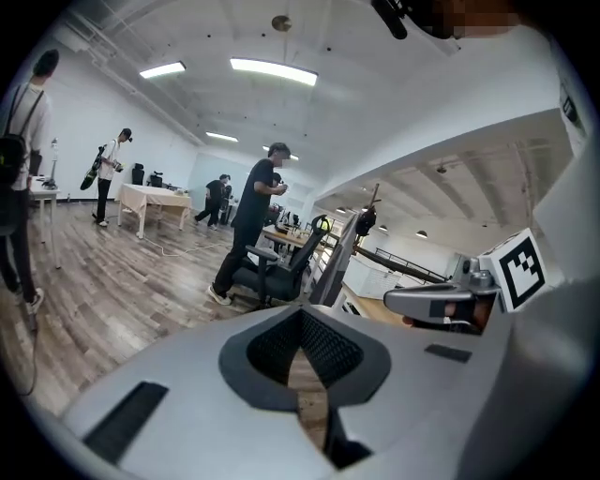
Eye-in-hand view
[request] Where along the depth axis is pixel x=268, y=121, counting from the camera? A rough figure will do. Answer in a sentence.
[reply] The z-distance from the camera to pixel x=268, y=121 is 144 inches.
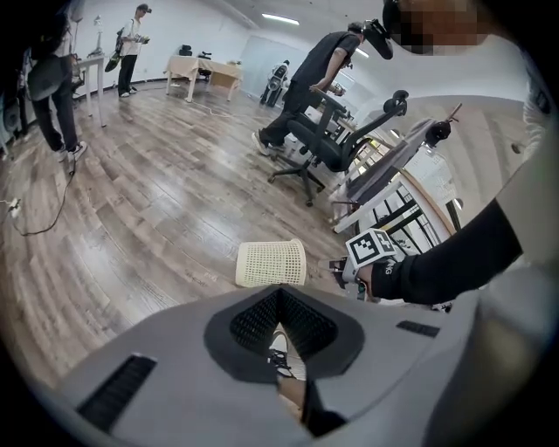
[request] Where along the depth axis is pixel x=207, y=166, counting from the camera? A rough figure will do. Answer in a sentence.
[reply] The z-distance from the camera to pixel x=207, y=166 is 35 inches.
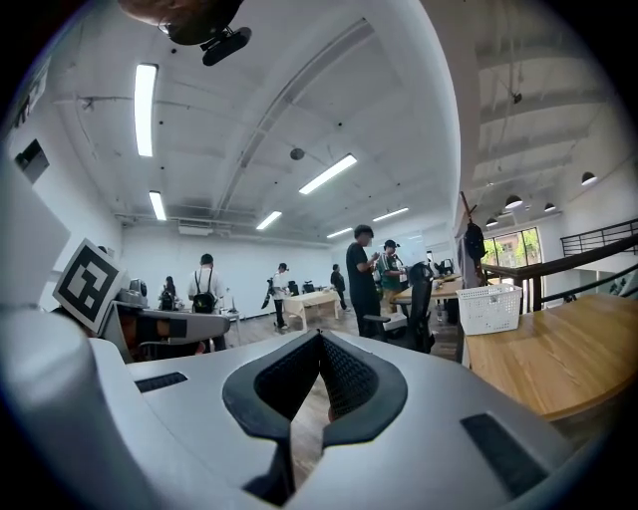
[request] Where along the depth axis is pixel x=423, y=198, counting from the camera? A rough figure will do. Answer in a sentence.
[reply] The z-distance from the camera to pixel x=423, y=198 is 181 inches.
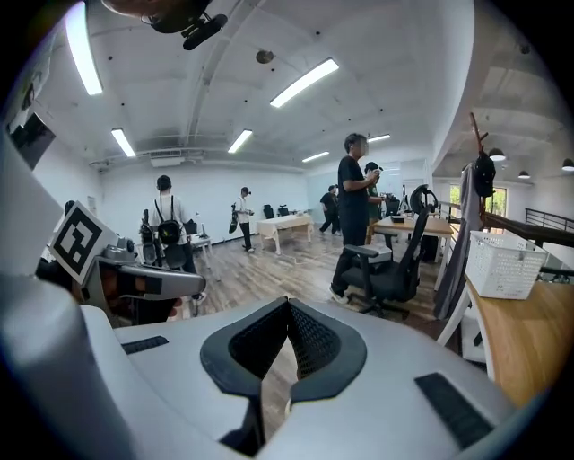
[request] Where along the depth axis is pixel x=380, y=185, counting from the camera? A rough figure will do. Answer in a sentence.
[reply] The z-distance from the camera to pixel x=380, y=185 is 165 inches.
